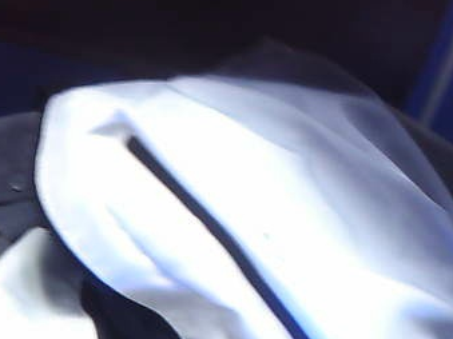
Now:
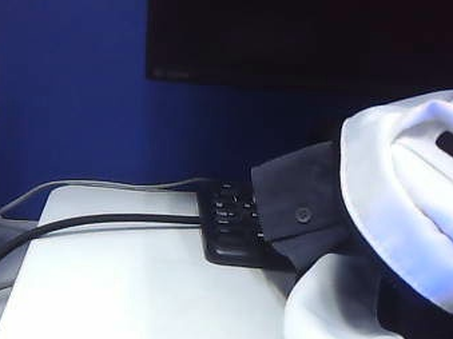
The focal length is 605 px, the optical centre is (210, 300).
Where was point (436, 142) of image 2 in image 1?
[124, 143]
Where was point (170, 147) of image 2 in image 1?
out of view
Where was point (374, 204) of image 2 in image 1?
[65, 197]
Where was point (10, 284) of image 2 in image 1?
out of view
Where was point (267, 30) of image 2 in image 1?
out of view
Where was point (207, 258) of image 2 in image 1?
out of view
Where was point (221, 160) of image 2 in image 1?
out of view
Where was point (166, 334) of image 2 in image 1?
out of view
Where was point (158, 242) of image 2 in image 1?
out of view
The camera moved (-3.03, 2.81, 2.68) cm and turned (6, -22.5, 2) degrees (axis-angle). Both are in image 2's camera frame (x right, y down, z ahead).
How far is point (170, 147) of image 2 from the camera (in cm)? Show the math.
In image 1: out of view, so can't triangulate
Estimated depth ~ 71.4 cm
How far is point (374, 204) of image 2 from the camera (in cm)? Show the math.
In image 1: (65, 197)
Lens distortion: small
With the camera's turn undone = (65, 197) rotated by (-6, 22.5, -2) degrees = (304, 264)
Shift in x = 304 - 374 = -70 px
Pixels from centre = 304 - 210 = 94 px
Depth = (focal length * move right - pixels from centre * move ahead) / shift = (605 * (-3.03) - 94 * 2.68) / (-70) = (-1833.15 - 251.92) / (-70) = -2085.07 / (-70) = 29.8 cm
